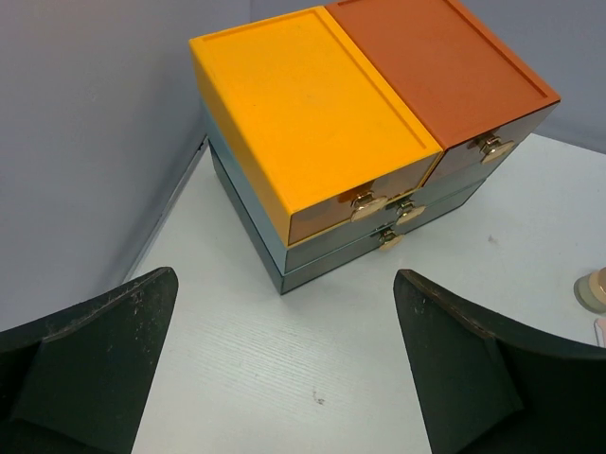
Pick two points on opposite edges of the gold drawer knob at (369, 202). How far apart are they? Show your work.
Real size ≈ 3.4 cm
Opposite edges: (353, 211), (384, 195)
Size in the image = √((384 - 353)² + (211 - 195)²) = 35 px
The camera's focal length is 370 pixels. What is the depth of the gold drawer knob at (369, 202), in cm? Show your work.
Depth = focal length · real size / size in the image = 370 · 3.4 / 35 = 35.9 cm
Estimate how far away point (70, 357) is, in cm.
8.2
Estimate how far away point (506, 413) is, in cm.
7.0
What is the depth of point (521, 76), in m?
0.394
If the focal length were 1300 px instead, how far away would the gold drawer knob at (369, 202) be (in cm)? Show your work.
Depth = focal length · real size / size in the image = 1300 · 3.4 / 35 = 126.3 cm
